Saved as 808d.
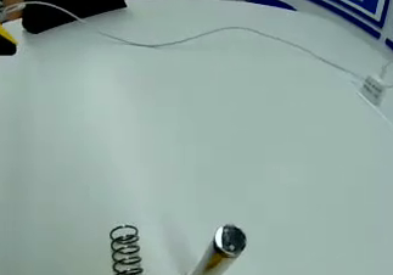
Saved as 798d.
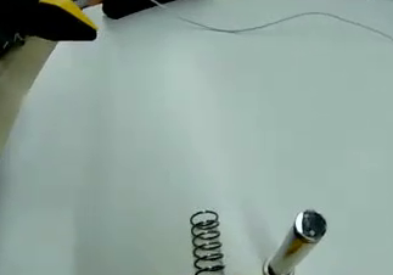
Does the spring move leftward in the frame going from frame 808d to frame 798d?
no
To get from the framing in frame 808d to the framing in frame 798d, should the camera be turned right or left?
left
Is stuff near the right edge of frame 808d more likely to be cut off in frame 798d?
yes
